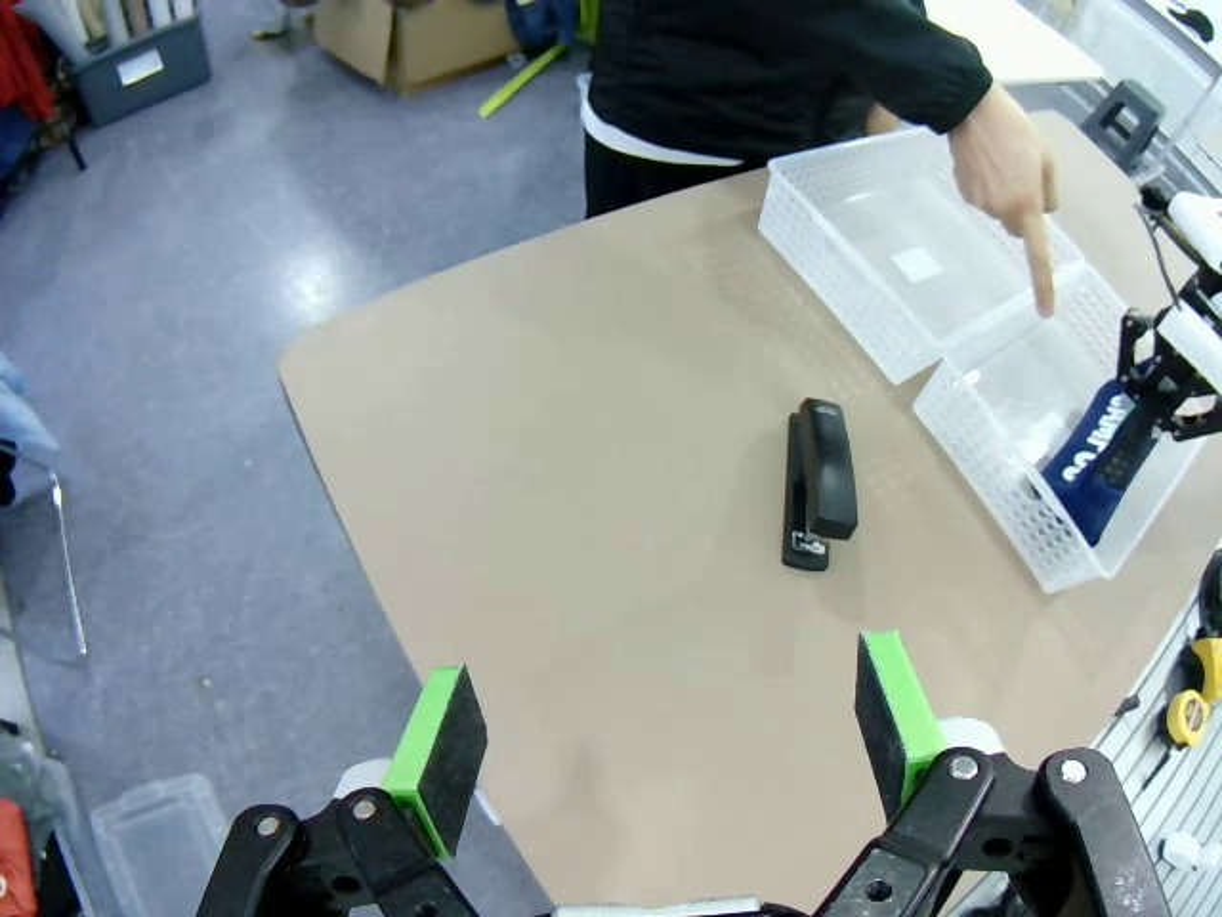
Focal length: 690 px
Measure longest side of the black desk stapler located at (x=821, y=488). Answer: Roughly 11.8 cm
